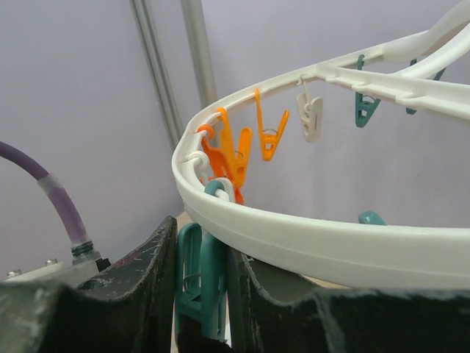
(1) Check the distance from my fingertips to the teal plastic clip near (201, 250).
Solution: 23 mm
